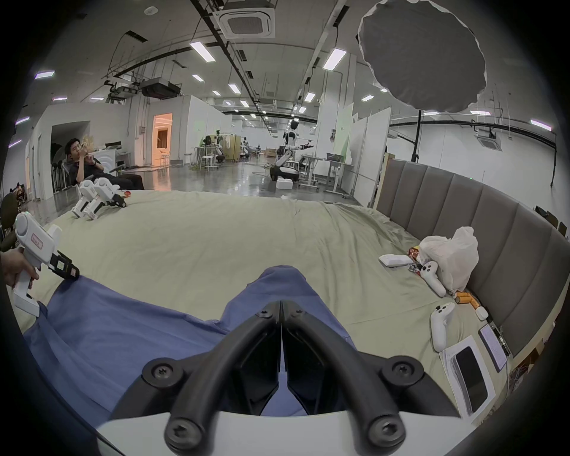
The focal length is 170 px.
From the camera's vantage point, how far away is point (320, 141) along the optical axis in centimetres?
506.7

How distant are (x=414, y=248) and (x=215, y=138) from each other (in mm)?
7251

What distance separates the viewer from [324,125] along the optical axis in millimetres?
4881

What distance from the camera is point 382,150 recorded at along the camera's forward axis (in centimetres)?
208.4

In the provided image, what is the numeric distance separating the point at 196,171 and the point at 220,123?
10.110ft

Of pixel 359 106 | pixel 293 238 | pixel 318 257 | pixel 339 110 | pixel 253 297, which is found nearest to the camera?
pixel 253 297

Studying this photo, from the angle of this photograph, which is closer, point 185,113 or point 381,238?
point 381,238

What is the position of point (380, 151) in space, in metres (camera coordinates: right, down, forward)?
(1.462, -1.175, 2.151)

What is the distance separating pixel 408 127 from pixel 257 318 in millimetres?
9415

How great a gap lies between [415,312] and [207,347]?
429mm

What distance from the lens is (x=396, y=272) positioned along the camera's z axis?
1.360 feet

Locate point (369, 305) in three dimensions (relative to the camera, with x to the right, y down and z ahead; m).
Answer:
(0.178, 0.164, 0.305)

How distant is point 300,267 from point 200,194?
2.463 ft

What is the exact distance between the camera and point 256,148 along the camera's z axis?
20.618 ft

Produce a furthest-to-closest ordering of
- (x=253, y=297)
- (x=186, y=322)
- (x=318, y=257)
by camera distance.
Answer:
1. (x=318, y=257)
2. (x=253, y=297)
3. (x=186, y=322)

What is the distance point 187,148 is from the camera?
536.3 centimetres

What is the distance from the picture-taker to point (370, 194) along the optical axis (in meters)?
2.472

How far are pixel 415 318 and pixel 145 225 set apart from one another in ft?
2.765

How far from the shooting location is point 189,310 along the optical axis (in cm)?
24.4

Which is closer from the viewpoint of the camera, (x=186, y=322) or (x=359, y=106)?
(x=186, y=322)

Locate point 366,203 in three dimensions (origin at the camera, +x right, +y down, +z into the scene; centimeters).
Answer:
(135.4, -41.6, 258.0)

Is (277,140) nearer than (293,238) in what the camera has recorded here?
No

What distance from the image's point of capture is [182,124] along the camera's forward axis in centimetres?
496.7
